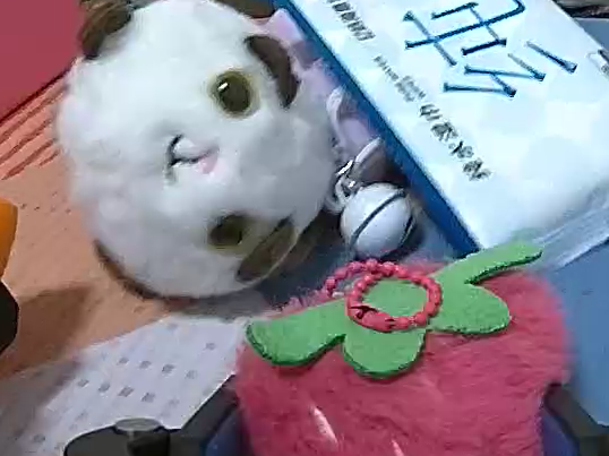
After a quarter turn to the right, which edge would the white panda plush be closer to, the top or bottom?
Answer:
top
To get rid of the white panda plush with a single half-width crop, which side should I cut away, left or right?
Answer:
left
